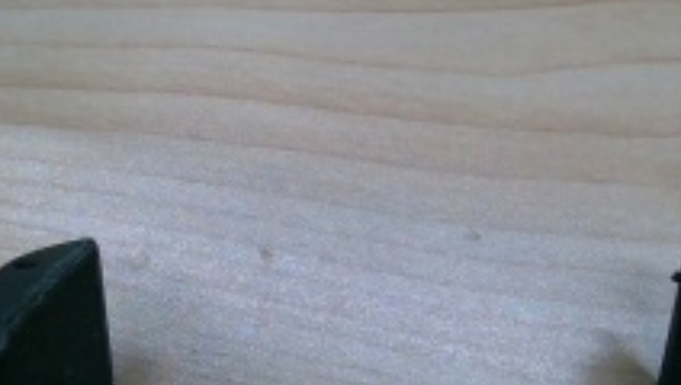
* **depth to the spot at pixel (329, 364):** 101 mm.
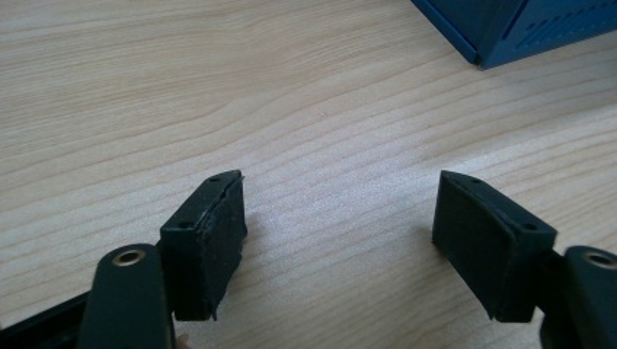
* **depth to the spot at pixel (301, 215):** 109 mm.
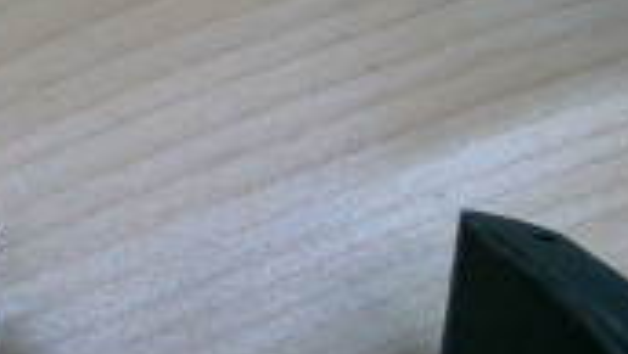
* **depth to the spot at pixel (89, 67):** 128 mm.
